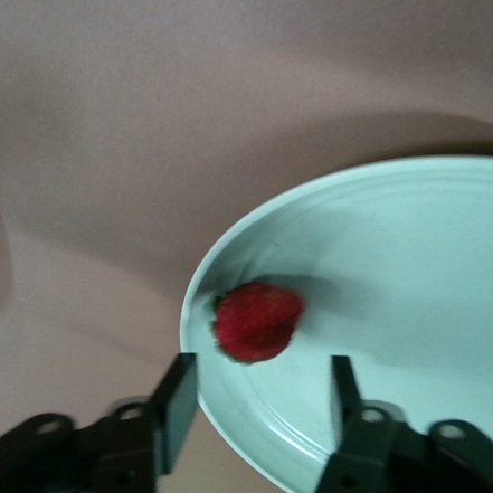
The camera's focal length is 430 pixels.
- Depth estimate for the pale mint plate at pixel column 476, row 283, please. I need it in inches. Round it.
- 6 inches.
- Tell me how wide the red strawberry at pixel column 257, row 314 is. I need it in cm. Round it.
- 3 centimeters.
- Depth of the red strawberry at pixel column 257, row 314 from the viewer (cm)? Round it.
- 16 centimeters.
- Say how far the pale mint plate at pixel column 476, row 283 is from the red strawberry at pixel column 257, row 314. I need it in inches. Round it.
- 3 inches.
